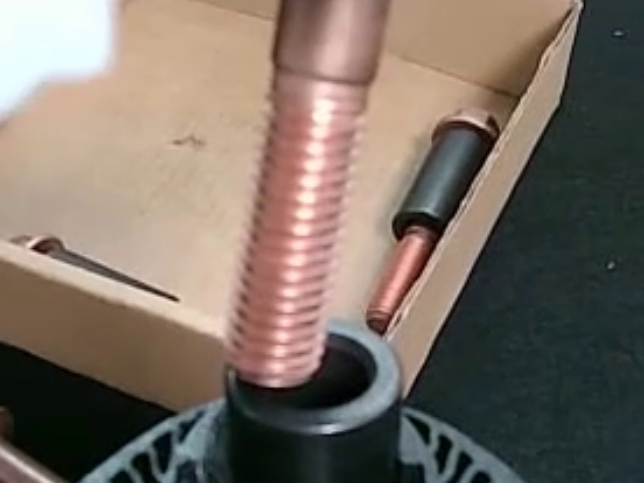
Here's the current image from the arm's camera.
**Which of point [3, 365] and point [362, 134] is at the front, depth-wise?**
The nearer one is point [3, 365].

**Which has the larger depth value, point [535, 187] or point [381, 379]?**
Point [535, 187] is farther.

**So how far away from us is point [164, 222] in this picture?**
It's roughly 11.9 inches from the lens.

